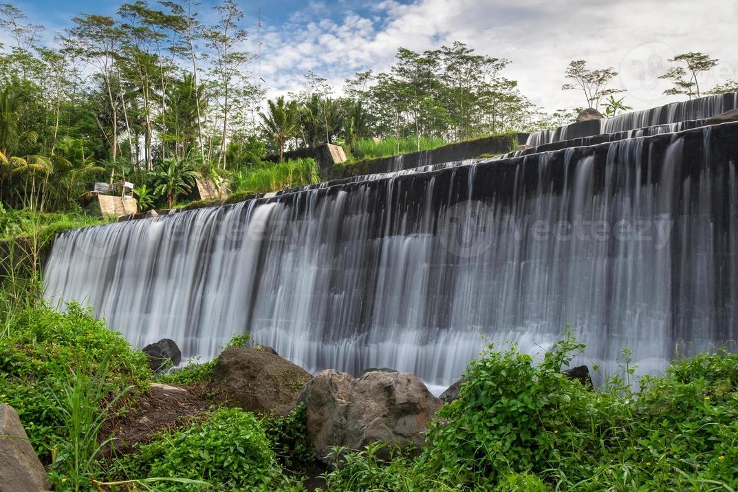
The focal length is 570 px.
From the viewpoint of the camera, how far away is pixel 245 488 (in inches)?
165

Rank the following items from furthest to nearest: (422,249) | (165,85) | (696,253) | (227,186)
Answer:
1. (165,85)
2. (227,186)
3. (422,249)
4. (696,253)

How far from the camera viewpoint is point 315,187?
434 inches

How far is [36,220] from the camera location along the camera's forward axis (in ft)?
53.1

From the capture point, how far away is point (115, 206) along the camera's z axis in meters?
27.8

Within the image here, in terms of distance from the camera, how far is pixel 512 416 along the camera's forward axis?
3774 millimetres

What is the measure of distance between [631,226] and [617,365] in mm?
1669

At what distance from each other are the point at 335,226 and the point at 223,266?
9.25 ft

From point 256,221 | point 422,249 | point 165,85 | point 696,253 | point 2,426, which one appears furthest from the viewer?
point 165,85

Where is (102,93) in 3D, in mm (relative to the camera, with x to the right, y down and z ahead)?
(-17900, -10219, 37420)

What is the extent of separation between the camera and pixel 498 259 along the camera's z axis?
7929mm

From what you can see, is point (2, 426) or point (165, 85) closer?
point (2, 426)

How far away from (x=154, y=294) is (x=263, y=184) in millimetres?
9471

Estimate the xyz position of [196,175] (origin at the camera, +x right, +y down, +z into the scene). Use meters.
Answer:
(-8.41, -3.41, 27.33)

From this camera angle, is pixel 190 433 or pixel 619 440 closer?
pixel 619 440

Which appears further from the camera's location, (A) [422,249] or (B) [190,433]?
(A) [422,249]

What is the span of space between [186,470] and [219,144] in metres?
39.6

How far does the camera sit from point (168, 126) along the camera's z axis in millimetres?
37092

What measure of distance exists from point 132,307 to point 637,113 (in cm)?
1293

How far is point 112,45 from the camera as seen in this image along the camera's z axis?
3335 cm

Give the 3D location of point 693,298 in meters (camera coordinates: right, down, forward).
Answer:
(3.46, 0.57, 6.38)

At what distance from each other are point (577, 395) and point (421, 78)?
38.2 meters

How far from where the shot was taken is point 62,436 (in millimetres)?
3974
